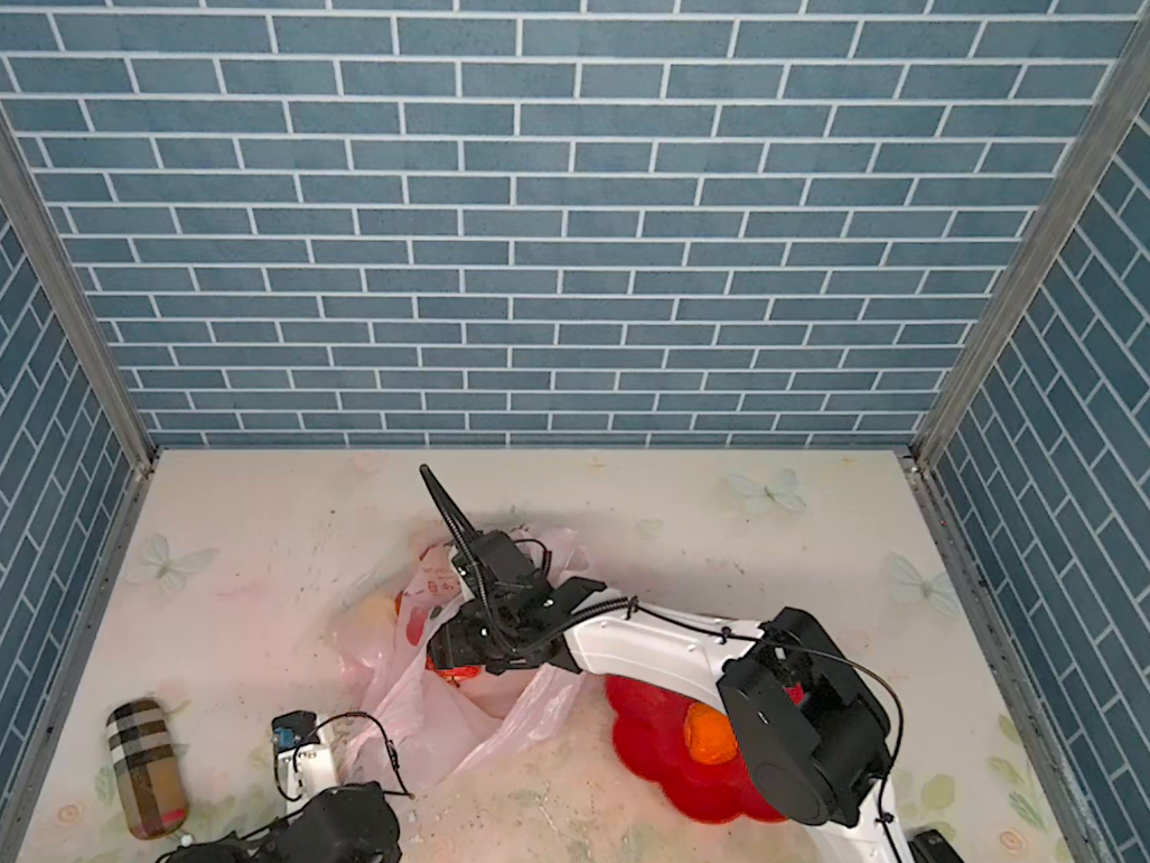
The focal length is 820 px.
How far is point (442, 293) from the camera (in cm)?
105.7
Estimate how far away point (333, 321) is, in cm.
109.5
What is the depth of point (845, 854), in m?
0.592
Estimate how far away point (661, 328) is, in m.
1.104
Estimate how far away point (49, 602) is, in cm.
102.7
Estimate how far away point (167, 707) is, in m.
0.960
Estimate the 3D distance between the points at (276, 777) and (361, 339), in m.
0.646
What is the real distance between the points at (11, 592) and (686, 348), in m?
0.897
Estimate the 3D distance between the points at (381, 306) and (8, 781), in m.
0.719
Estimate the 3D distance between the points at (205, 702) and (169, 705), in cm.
4.0
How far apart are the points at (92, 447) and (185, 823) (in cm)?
54.2
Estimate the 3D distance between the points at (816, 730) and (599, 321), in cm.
65.8
